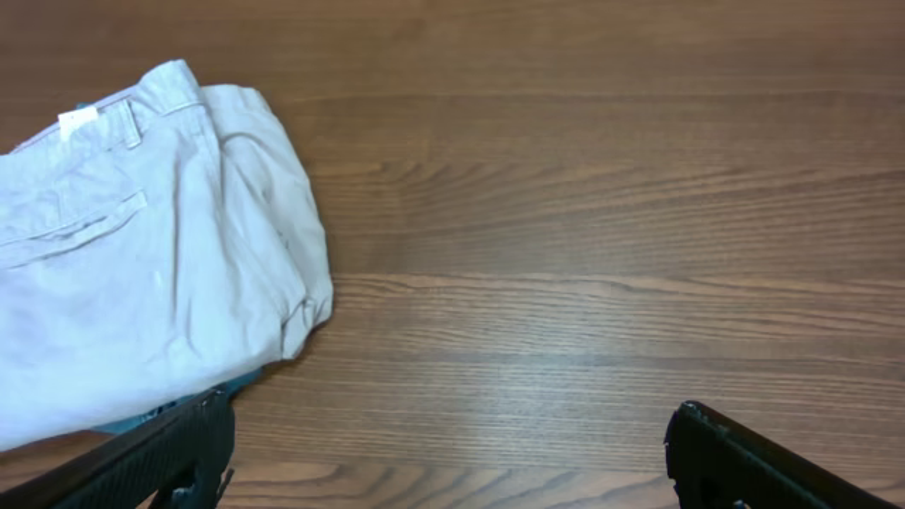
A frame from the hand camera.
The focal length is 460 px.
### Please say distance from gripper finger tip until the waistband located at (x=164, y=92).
approx 40.2 cm

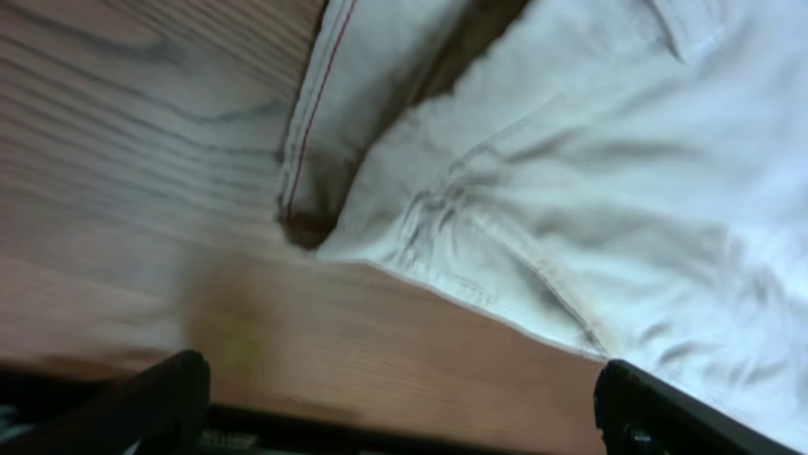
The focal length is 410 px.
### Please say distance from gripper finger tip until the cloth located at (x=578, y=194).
approx 14.3 cm

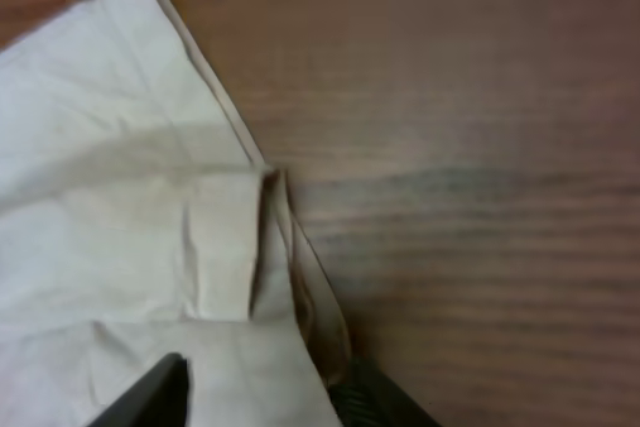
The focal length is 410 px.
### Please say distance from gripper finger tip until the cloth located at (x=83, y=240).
approx 17.2 cm

